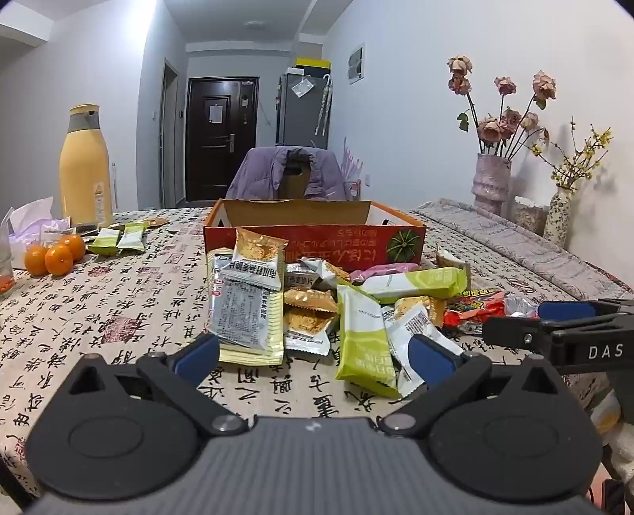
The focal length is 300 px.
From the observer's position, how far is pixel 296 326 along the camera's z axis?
0.283 m

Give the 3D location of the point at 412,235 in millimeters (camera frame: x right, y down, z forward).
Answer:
(149, -43, 432)

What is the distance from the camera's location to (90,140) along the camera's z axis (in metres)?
0.485

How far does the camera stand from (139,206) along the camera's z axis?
2.517m

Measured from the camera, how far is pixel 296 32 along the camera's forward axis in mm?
3142

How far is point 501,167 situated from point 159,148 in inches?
138.03

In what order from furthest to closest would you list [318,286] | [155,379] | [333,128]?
[333,128]
[318,286]
[155,379]

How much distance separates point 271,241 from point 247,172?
3.592ft

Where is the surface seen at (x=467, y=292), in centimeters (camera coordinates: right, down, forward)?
(19.5, 3.6, 34.2)

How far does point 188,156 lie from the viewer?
4.271 metres

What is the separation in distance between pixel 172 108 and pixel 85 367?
14.462 ft

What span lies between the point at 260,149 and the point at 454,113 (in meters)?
0.939

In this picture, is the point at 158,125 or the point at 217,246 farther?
the point at 158,125

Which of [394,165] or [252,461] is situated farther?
[394,165]

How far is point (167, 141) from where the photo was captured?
342.5 centimetres

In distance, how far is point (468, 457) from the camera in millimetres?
42

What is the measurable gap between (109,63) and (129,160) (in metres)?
1.068

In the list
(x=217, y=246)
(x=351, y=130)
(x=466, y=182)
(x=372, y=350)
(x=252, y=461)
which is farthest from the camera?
(x=351, y=130)

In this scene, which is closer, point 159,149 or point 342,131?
point 342,131

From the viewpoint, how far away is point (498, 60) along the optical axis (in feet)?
2.550

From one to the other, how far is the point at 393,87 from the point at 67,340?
6.578 feet

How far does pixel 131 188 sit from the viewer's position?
238.1cm

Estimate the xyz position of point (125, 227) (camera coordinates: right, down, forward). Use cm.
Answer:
(-39.6, -7.8, 52.9)
